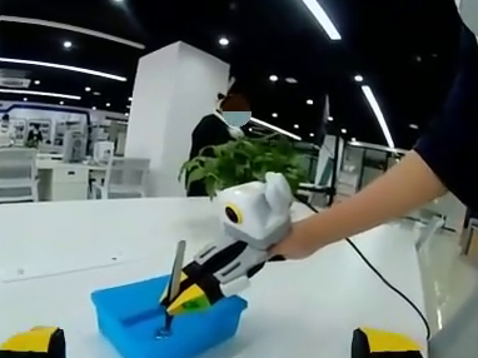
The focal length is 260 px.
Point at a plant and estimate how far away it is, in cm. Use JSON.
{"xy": [233, 163], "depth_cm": 78.9}
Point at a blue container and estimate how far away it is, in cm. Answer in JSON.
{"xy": [130, 313], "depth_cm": 33.5}
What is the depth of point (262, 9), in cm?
235.7
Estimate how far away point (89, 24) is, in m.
2.758
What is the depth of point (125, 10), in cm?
252.1
